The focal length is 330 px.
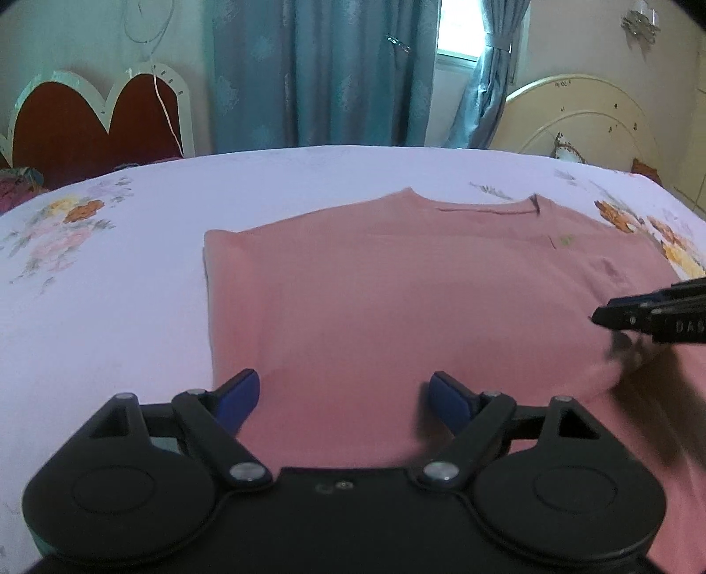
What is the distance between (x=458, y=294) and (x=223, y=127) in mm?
1244

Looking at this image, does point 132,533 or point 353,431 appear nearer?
point 132,533

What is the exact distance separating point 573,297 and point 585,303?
1.1 centimetres

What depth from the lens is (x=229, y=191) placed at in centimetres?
33.3

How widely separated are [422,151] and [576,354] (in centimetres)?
41.5

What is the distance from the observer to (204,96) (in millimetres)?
1045

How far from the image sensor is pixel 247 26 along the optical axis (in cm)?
84.4

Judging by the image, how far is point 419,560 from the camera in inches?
1.50

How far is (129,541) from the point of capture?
34 millimetres

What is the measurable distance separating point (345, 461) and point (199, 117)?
1395 millimetres

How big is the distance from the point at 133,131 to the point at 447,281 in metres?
1.42

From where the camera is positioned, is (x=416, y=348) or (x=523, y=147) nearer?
(x=416, y=348)

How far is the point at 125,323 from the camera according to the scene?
0.584 feet

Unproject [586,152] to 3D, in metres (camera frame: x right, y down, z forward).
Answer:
(1.354, -0.832, 1.340)

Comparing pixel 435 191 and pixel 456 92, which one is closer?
pixel 435 191

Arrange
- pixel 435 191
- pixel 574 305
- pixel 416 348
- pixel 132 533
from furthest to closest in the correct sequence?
1. pixel 435 191
2. pixel 574 305
3. pixel 416 348
4. pixel 132 533

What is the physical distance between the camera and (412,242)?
0.839 feet

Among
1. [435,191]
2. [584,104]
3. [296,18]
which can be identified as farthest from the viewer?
[584,104]

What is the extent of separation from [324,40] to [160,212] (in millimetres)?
1096

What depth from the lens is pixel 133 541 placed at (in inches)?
1.36

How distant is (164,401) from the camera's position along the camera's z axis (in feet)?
0.46

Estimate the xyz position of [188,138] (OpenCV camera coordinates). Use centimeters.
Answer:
(-64.8, -66.6, 112.6)

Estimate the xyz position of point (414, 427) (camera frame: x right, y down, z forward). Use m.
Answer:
(0.031, 0.057, 0.138)
